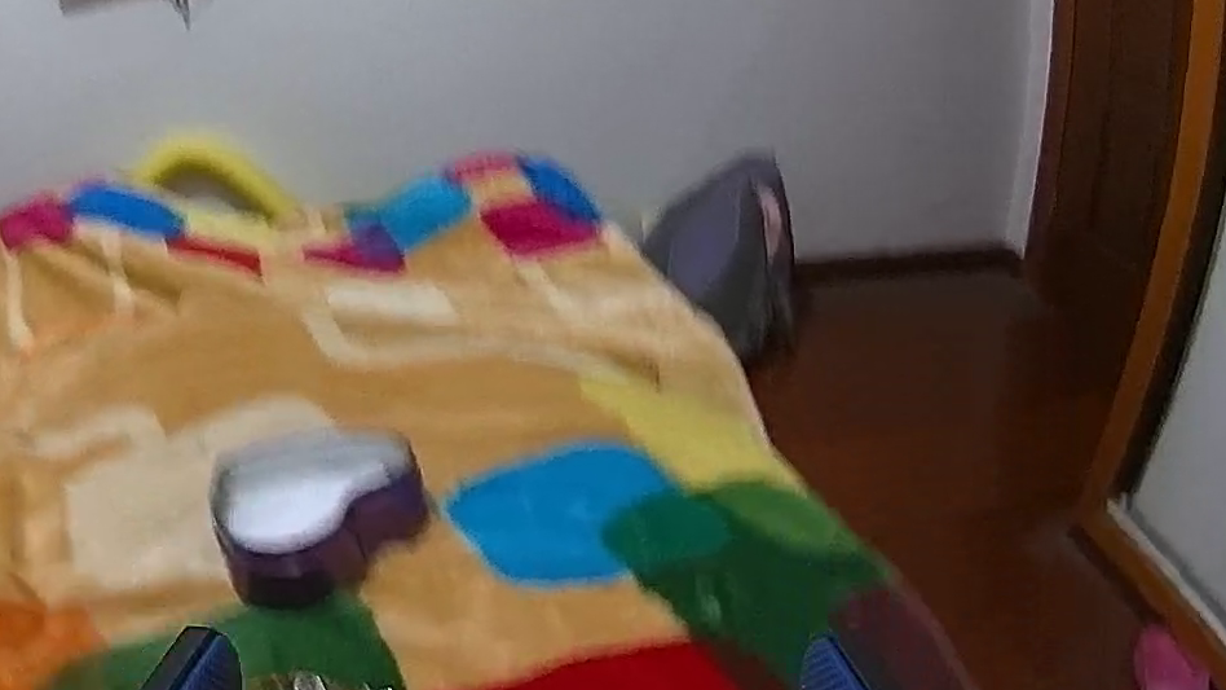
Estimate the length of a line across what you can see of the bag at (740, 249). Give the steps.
Real span ≈ 34.2 cm
Endpoints: (695, 186), (793, 324)
Span in the image = √((793 - 695)² + (324 - 186)²) = 169 px
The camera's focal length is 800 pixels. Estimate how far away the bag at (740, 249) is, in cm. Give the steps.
Distance from the camera = focal length × real span / span in the image = 800 × 34.2 / 169 = 161.9 cm
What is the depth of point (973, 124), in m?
1.687
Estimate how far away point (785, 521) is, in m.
0.353
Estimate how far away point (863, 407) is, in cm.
143.2
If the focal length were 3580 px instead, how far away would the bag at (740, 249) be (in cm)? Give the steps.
Distance from the camera = focal length × real span / span in the image = 3580 × 34.2 / 169 = 724.5 cm
